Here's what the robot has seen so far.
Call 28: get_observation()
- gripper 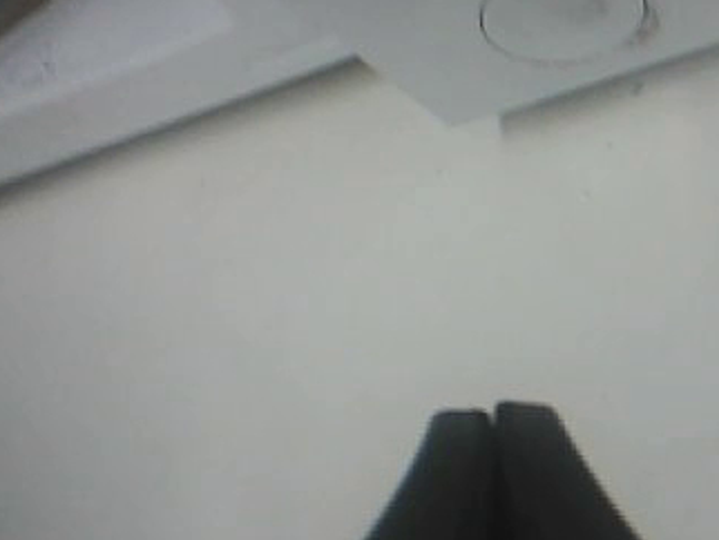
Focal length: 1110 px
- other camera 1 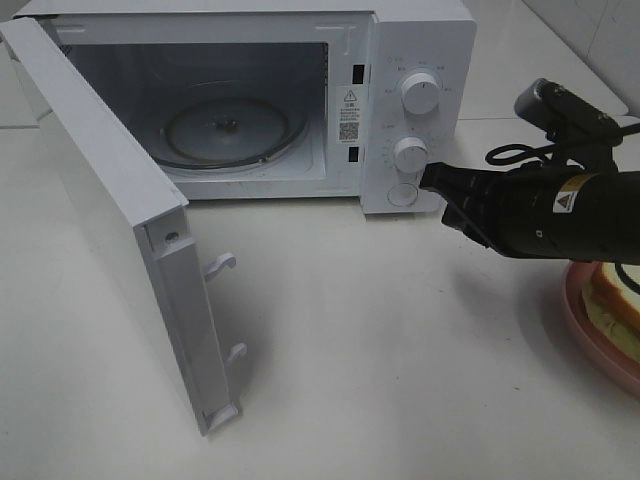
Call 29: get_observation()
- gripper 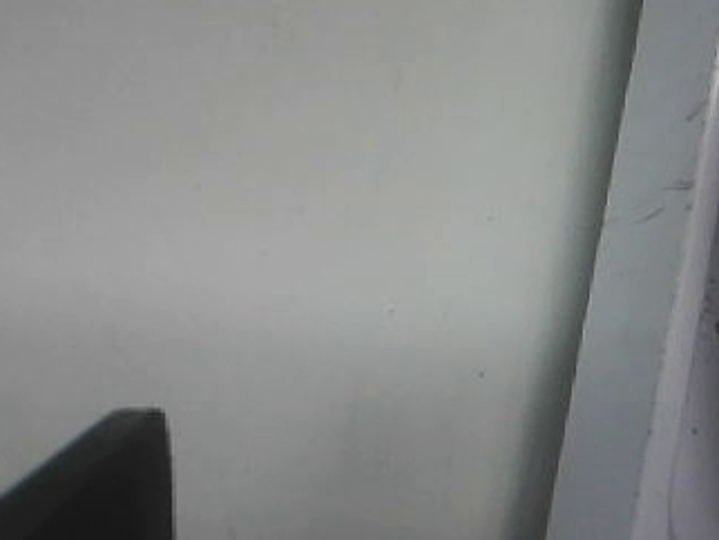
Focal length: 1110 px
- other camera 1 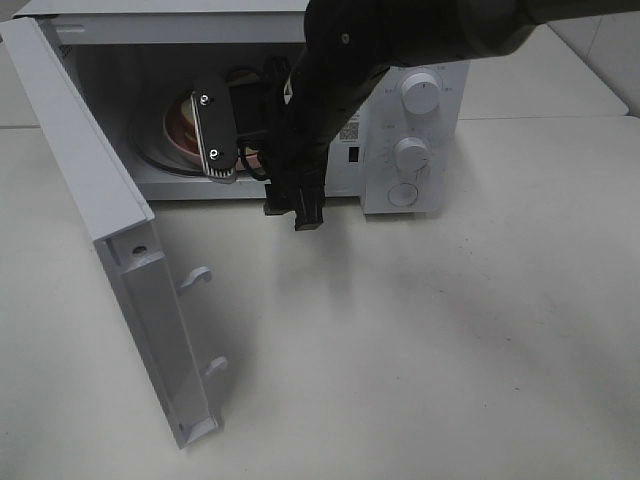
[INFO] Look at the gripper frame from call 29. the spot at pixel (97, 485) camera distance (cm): 10.2
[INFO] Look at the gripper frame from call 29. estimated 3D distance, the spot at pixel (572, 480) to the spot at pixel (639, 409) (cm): 2.7
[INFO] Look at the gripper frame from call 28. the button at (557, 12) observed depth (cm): 23.1
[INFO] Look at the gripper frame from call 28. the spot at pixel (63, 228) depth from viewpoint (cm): 38.5
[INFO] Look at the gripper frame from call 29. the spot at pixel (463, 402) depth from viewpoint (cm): 26.2
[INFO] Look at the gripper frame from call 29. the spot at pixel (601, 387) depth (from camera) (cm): 24.3
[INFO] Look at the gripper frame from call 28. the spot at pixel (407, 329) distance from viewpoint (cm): 28.5
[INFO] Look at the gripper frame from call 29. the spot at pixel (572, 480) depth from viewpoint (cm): 24.8
